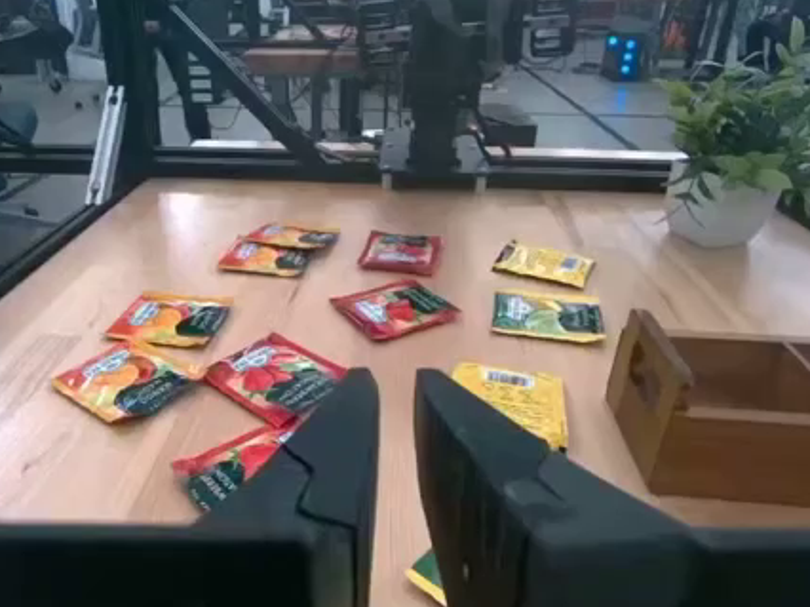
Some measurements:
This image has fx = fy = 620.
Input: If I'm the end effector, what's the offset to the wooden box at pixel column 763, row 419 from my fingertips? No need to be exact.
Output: Right by 7 inches, down by 4 inches and forward by 6 inches.
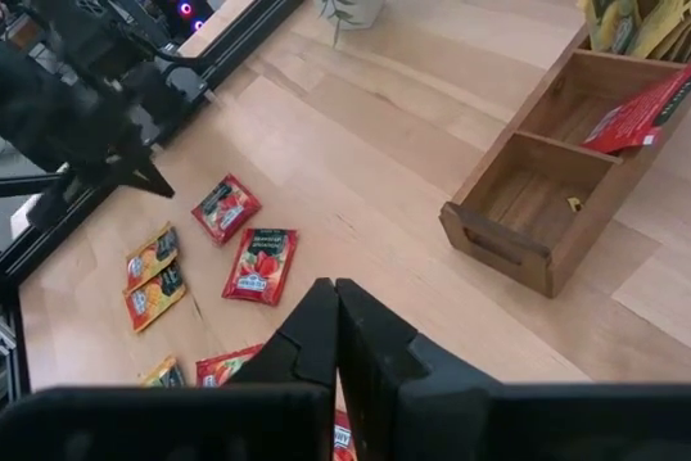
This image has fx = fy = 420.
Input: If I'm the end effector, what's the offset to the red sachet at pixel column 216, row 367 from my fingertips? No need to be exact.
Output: Left by 3 inches, down by 8 inches and forward by 8 inches.
